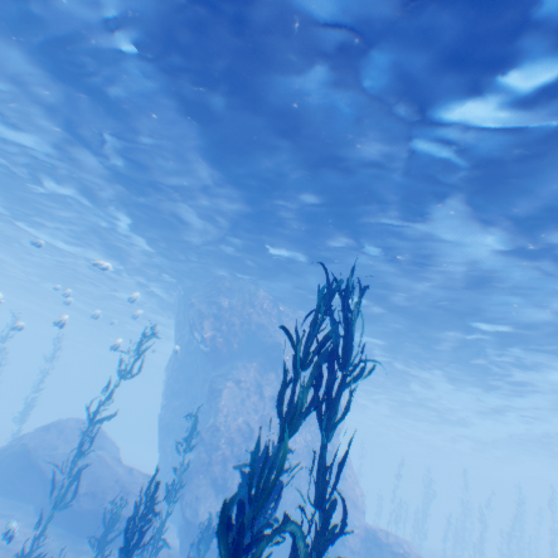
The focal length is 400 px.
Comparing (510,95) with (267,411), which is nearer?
(510,95)

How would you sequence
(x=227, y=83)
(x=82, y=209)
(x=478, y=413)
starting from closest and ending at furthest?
(x=227, y=83) → (x=82, y=209) → (x=478, y=413)

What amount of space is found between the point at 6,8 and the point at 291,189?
8.50 metres

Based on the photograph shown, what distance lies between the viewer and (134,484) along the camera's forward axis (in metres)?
17.2

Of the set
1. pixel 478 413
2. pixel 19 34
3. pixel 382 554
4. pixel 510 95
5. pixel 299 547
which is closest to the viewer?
pixel 299 547

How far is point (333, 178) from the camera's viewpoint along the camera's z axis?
1228cm

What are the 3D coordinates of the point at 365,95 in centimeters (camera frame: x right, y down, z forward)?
(206, -430, 925)

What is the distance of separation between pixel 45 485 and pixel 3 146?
45.4 ft

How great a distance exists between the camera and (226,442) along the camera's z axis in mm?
18298

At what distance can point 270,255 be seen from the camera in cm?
1848

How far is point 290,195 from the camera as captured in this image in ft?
45.4

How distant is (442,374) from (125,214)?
22.1m

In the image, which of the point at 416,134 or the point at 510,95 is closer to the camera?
the point at 510,95

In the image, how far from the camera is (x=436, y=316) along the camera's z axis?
62.0 feet

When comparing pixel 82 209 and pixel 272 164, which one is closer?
pixel 272 164

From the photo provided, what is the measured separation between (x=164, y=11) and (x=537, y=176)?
9632mm

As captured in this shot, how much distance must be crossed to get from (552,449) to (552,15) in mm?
45215

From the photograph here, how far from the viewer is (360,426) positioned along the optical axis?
66.4 meters

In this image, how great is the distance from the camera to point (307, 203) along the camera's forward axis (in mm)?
13896

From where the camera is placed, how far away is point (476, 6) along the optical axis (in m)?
6.84

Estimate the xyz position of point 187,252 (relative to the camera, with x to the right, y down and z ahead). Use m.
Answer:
(-4.61, -1.37, 21.25)

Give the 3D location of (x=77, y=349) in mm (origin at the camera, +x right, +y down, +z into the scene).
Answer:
(-38888, 13748, 83097)

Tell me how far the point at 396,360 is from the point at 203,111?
70.5 ft
